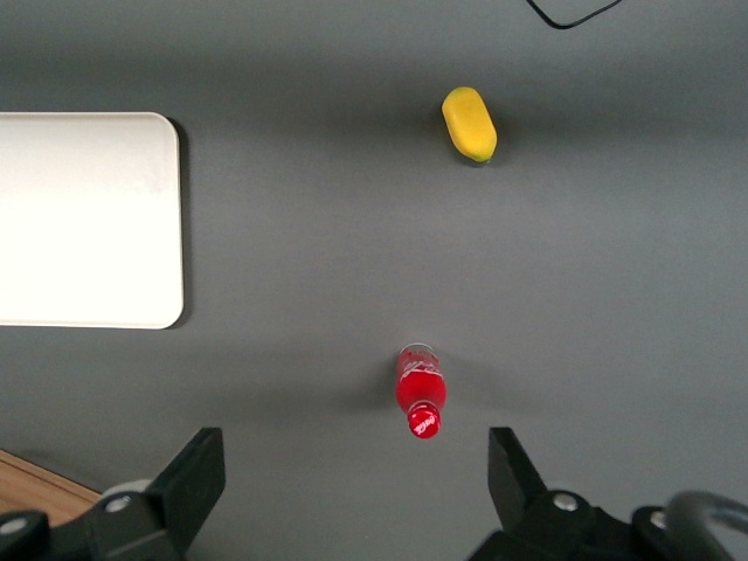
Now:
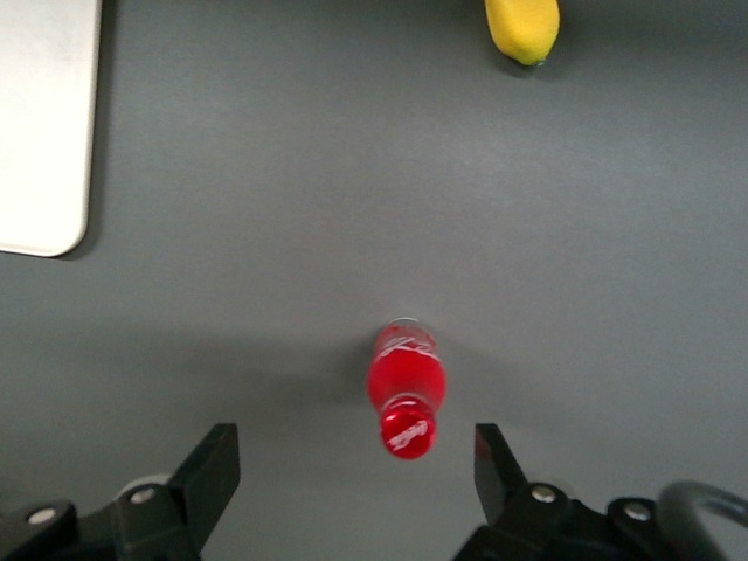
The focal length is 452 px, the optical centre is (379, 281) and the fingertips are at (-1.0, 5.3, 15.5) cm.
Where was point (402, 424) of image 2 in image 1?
[420, 420]
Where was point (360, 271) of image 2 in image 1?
[379, 314]
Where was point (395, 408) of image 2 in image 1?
[415, 410]
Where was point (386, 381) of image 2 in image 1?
[408, 394]
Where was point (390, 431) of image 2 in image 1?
[414, 425]
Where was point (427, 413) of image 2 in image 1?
[434, 410]
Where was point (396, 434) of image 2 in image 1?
[417, 426]
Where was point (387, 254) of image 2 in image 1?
[397, 299]
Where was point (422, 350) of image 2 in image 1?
[429, 369]
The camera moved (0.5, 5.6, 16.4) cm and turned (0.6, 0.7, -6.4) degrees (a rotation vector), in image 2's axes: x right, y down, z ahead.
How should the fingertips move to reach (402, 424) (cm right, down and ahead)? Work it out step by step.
Same point in image 1: (420, 420)
Lens distortion: small
With the camera's turn undone = (420, 420) rotated by (-0.6, -0.7, 6.4) degrees = (399, 428)
Shift in y = 428 - 424 = 4 px, too small to triangulate
Depth ≈ 22.0 cm
Right of the camera = (x - centre x) * depth / focal length = (402 - 379) * 22.0 / 452 = 1.1 cm
Down from the camera = (y - centre y) * depth / focal length = (424 - 281) * 22.0 / 452 = 7.0 cm
From the fingertips = (right, down, depth) - fingertips = (1.1, 7.0, 22.0) - (-1.0, 5.3, 15.5) = (2.1, 1.7, 6.5) cm
If I closed now, would that point be between the fingertips? no
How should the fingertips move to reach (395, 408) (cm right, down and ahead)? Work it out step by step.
Same point in image 1: (415, 410)
Lens distortion: small, but the shift is too small to rely on once the turn is undone
Depth ≈ 22.6 cm
Right of the camera = (x - centre x) * depth / focal length = (395 - 379) * 22.6 / 452 = 0.8 cm
Down from the camera = (y - centre y) * depth / focal length = (408 - 281) * 22.6 / 452 = 6.4 cm
From the fingertips = (right, down, depth) - fingertips = (0.8, 6.4, 22.6) - (-1.0, 5.3, 15.5) = (1.8, 1.1, 7.1) cm
If I closed now, would that point be between the fingertips? no
